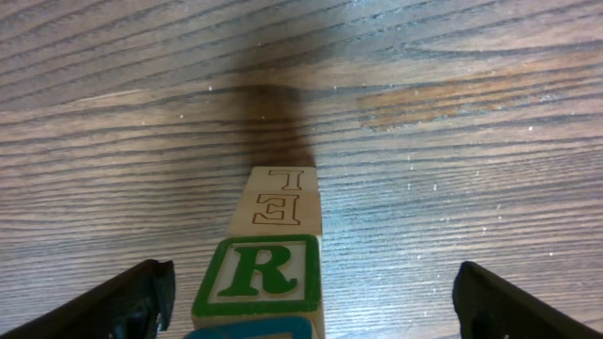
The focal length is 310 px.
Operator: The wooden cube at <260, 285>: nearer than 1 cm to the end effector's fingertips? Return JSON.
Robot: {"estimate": false}
